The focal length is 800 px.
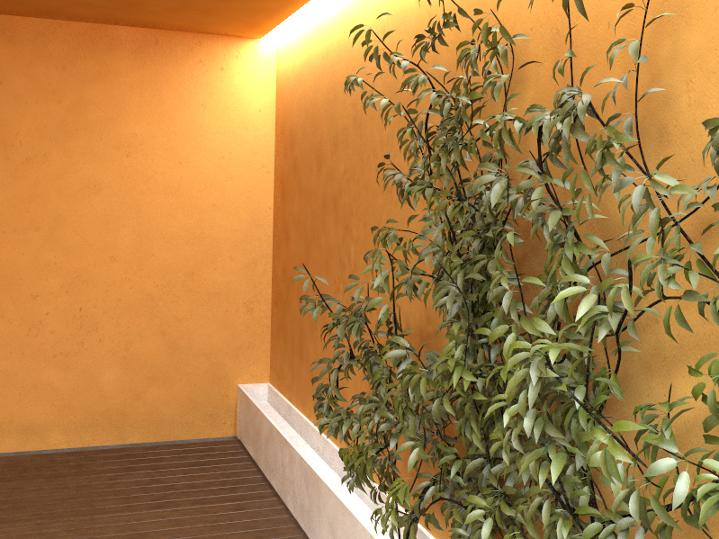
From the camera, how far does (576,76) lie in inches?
97.7

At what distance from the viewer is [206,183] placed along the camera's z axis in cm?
585

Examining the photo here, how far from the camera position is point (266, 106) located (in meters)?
5.95

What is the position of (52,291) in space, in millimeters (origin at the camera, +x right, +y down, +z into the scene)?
(-2151, 157, 5544)

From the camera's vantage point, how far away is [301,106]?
5336 millimetres

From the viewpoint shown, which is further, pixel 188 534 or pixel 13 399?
pixel 13 399

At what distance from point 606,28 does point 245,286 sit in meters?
4.09

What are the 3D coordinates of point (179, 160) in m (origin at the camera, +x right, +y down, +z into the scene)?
(-1.31, -0.79, 5.76)

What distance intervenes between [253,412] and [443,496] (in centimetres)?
246

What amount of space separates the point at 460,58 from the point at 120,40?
3.61 meters

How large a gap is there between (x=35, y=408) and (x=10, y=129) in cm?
194

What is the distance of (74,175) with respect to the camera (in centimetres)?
552

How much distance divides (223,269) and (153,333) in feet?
2.27

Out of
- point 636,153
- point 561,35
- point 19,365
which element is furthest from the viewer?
point 19,365

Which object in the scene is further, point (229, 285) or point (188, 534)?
point (229, 285)

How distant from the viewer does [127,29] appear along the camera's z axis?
555cm

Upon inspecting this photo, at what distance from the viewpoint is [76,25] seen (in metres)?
5.43

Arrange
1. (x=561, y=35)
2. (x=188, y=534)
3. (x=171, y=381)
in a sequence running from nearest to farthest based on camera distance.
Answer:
(x=561, y=35) < (x=188, y=534) < (x=171, y=381)

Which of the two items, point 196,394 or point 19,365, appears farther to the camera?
point 196,394

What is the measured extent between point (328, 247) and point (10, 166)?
2.35 meters

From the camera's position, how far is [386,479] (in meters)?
3.30

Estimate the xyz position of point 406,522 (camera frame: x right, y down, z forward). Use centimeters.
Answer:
(16, 84, 268)

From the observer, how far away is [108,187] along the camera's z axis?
5.61 metres
